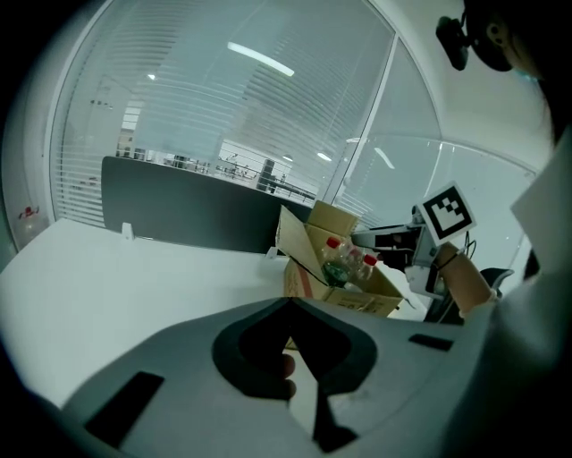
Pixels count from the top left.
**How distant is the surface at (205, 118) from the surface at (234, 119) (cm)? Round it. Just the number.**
9

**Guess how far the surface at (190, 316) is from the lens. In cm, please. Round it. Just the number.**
23

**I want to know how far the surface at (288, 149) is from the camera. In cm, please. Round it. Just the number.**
45

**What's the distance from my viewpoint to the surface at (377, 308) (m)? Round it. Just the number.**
0.21

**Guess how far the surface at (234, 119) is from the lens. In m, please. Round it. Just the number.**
0.34

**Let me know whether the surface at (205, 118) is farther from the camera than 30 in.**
No

